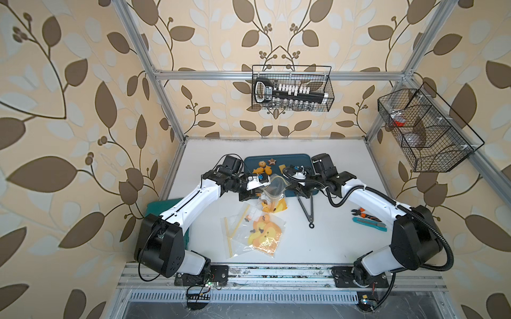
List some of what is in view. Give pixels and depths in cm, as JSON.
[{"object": "clear zip bag yellow strip", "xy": [238, 226], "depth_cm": 88.3}]
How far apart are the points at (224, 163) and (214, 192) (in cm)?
13.6
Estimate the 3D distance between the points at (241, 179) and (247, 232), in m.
0.283
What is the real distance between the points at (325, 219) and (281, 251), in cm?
24.9
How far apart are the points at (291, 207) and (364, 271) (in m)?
0.374
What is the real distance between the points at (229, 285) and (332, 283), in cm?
38.6
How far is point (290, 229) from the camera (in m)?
0.866
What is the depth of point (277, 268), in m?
0.781
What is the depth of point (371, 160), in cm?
112.4
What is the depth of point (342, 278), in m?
0.733
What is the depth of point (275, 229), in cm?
85.9
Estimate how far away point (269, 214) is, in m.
0.913
